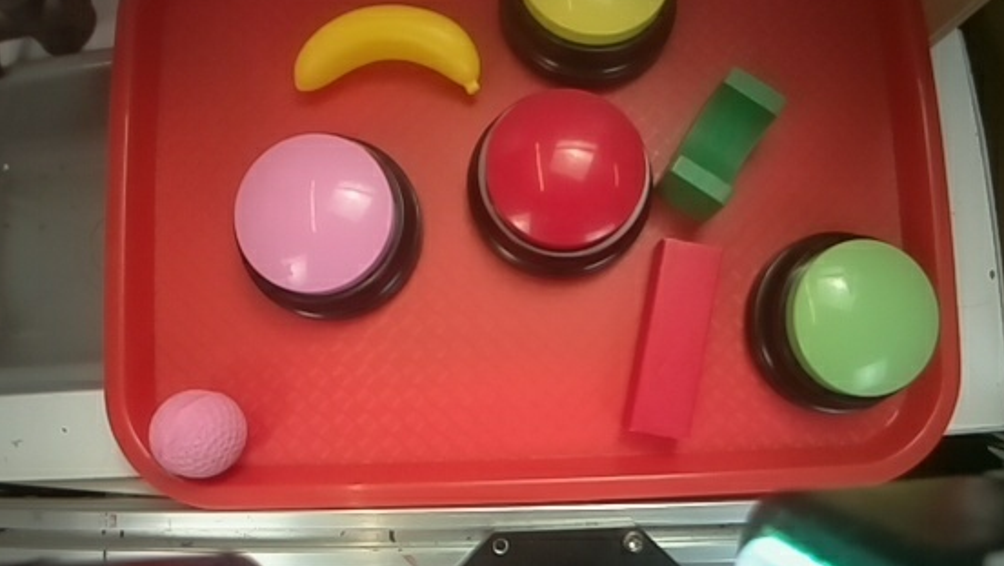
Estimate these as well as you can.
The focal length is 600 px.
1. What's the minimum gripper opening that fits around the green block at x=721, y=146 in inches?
1.3 inches
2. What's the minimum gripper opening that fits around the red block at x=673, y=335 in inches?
1.3 inches
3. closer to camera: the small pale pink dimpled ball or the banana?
the small pale pink dimpled ball
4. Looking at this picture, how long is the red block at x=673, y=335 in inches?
3.8 inches
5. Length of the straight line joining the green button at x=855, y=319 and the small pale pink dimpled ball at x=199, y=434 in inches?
11.6 inches
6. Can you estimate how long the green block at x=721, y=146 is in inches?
2.9 inches
